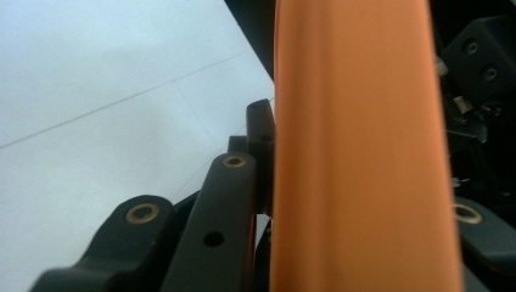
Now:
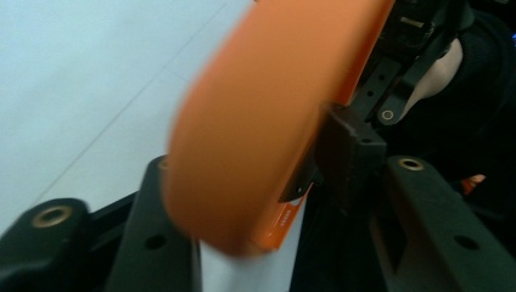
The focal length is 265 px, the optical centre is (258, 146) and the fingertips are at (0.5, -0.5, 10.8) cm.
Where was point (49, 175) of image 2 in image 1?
[16, 131]
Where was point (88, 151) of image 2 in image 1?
[71, 124]
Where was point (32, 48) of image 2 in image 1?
out of view
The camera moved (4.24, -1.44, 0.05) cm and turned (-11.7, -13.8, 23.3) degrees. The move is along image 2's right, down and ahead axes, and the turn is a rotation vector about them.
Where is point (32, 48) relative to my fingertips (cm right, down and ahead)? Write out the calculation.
In image 1: out of view, so can't triangulate
Depth ≈ 22.8 cm
Right of the camera ≈ -19.6 cm
Down from the camera ≈ -8.5 cm
Offset = (right, down, depth) − fingertips = (-19.6, -8.5, 22.8) − (0.5, -0.5, 10.8) = (-20.1, -8.0, 12.0) cm
Between the fingers? no
